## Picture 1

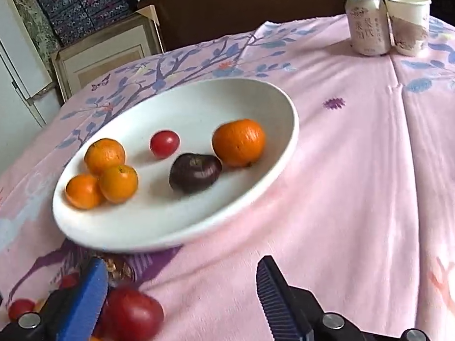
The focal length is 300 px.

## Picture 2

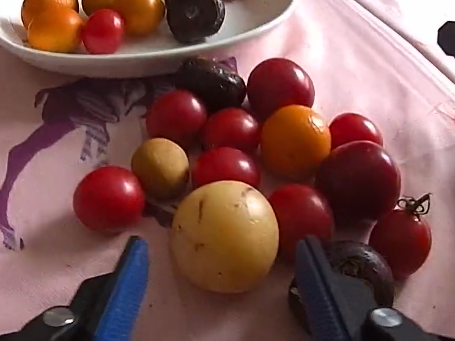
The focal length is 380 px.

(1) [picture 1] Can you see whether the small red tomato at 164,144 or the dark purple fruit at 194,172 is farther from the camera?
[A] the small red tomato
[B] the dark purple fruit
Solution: [A] the small red tomato
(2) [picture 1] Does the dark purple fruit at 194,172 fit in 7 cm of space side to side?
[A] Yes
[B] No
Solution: [A] Yes
